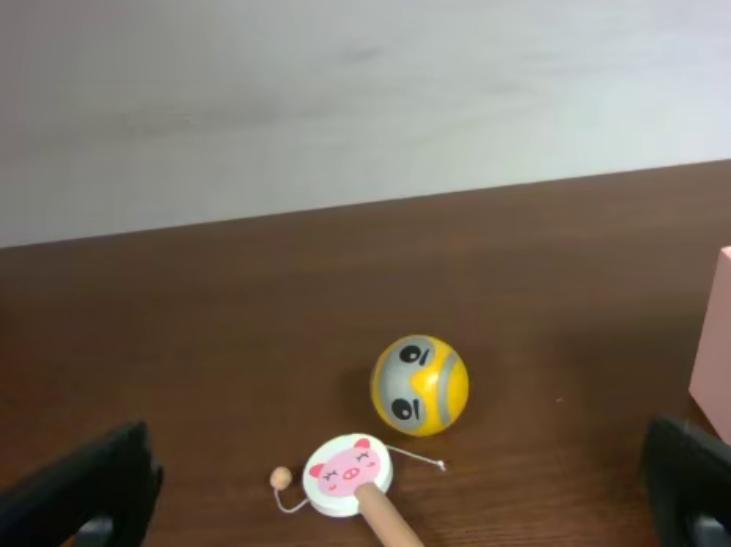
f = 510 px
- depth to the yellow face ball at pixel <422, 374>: 0.28 m
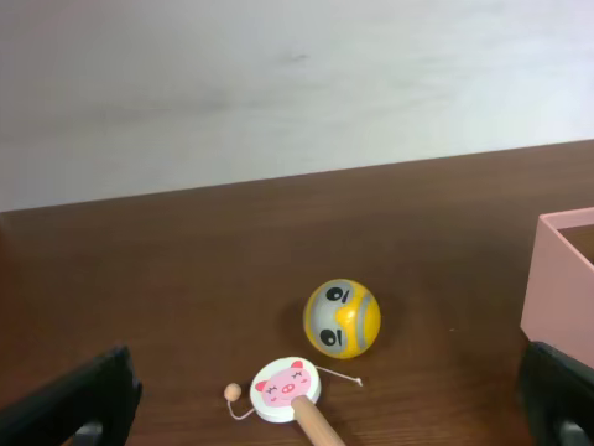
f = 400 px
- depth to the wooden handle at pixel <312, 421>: 0.26 m
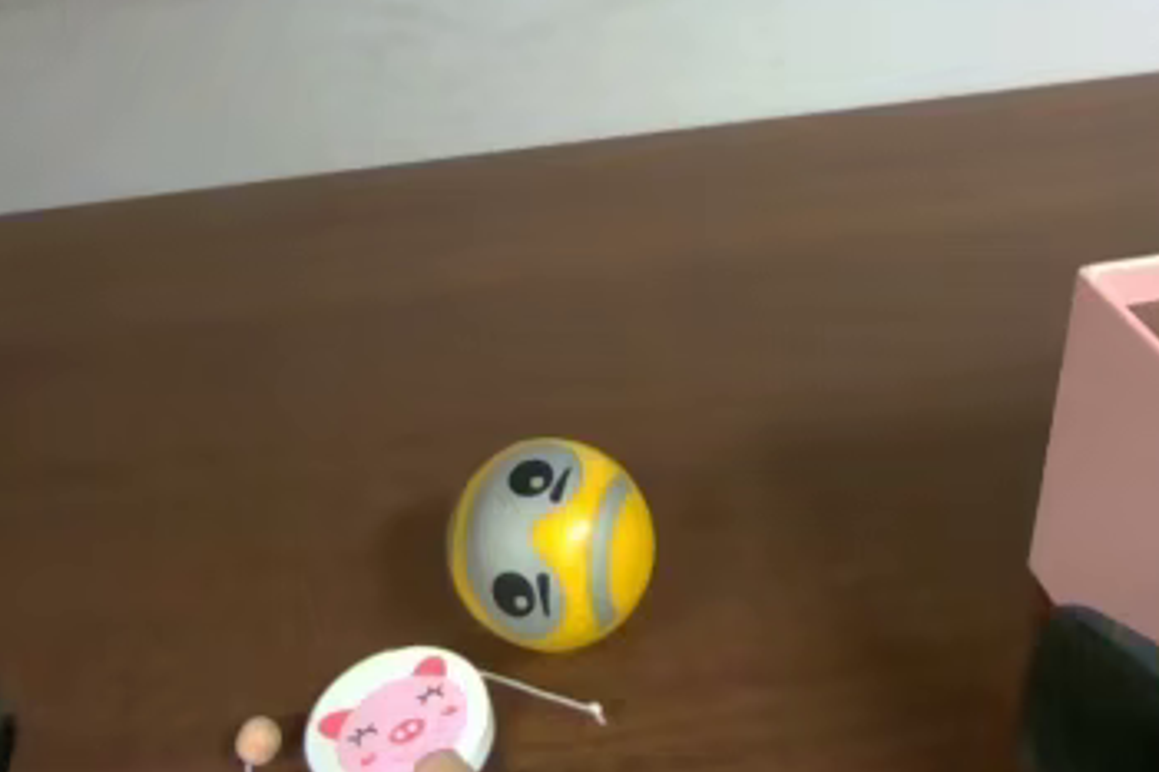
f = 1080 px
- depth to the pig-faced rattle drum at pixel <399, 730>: 0.28 m
